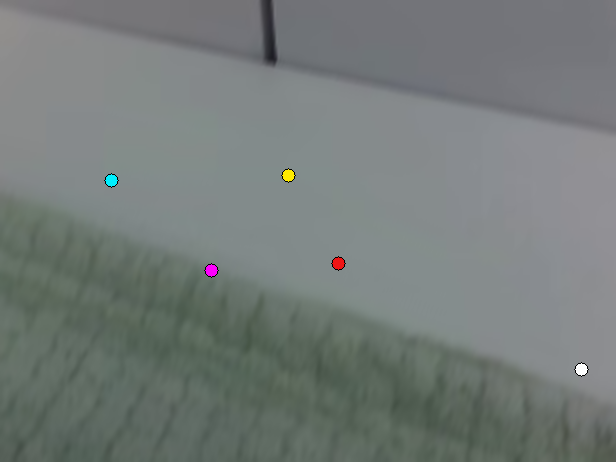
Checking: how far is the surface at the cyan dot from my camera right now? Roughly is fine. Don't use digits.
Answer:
thirty centimetres
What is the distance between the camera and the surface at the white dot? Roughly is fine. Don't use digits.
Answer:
twenty-five centimetres
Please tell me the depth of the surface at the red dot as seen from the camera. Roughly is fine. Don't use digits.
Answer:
twenty-seven centimetres
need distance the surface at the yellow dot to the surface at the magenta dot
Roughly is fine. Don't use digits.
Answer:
four centimetres
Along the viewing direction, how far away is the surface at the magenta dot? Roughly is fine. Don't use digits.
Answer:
twenty-seven centimetres
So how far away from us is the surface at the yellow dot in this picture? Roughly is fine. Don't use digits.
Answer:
twenty-nine centimetres
